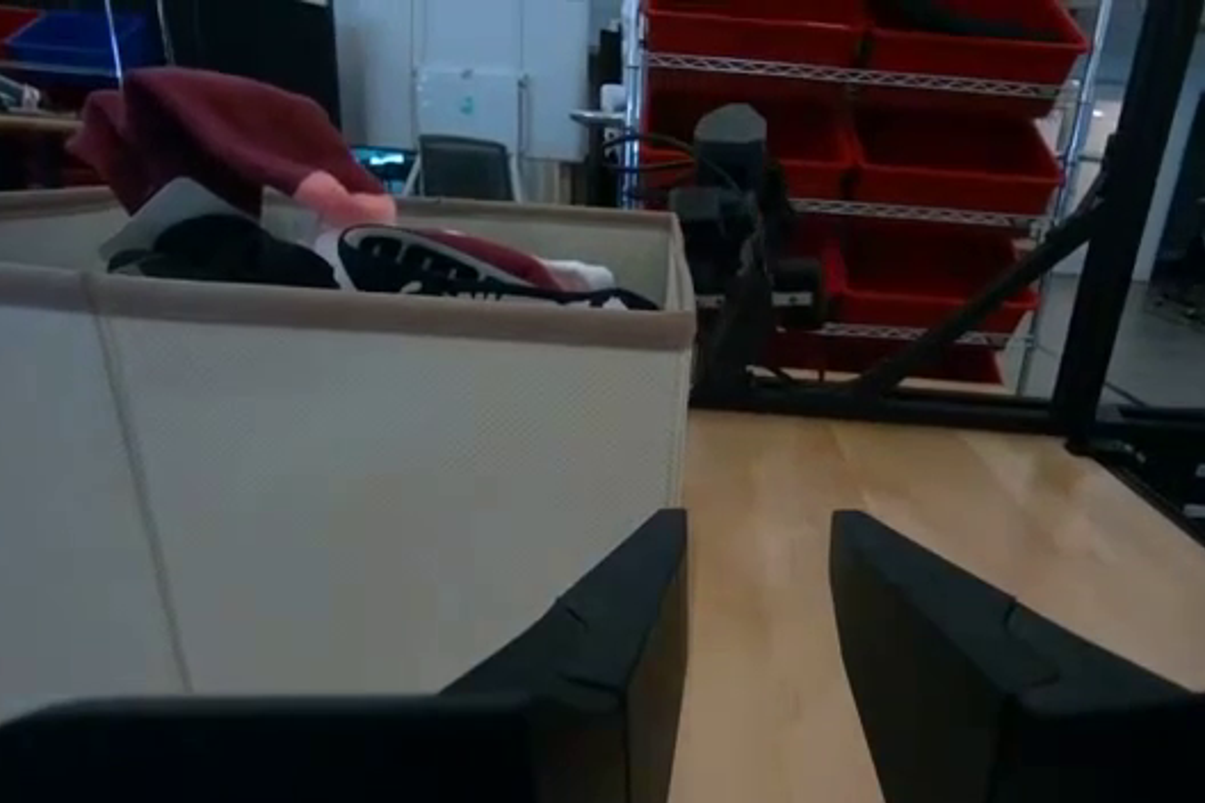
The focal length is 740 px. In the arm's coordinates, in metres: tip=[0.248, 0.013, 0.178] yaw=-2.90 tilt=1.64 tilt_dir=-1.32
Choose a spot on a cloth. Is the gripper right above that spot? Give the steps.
Cloth: at (208, 126)
Spot straight below the gripper: below the picture
Error right in the picture ≈ -0.195 m
Error up in the picture ≈ 0.184 m
Picture right, in the arm's axes = (cos(yaw), sin(yaw)) = (cos(-2.90), sin(-2.90)) = (-0.971, -0.239)
Picture up, in the arm's axes = (-sin(yaw), cos(yaw)) = (0.239, -0.971)
Move = error right * picture right + error up * picture up = -0.195 * (-0.971, -0.239) + 0.184 * (0.239, -0.971) = (0.233, -0.132) m
Goal = tip + move = (0.248, 0.013) + (0.233, -0.132) = (0.481, -0.119) m
Length of the move = sqrt(0.233^2 + (-0.132)^2) = 0.268 m
Lined up (within 0.02 m)? 0.268 >= 0.02, so no
